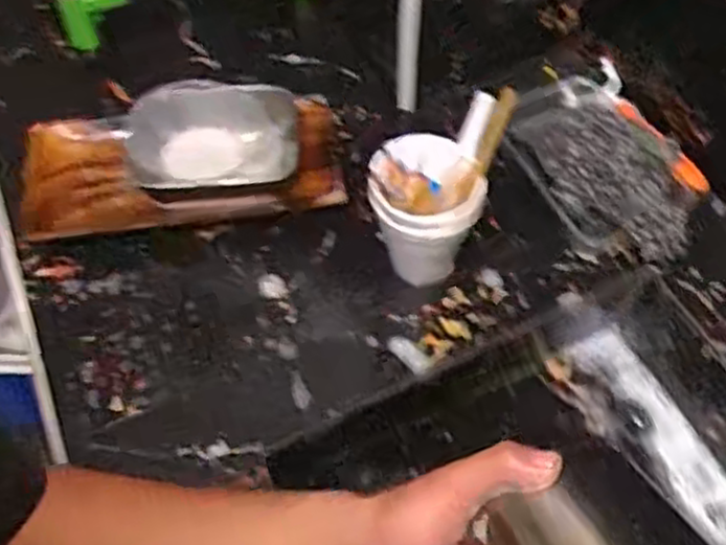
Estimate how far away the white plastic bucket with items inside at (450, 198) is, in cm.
58.2
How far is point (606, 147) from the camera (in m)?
0.644
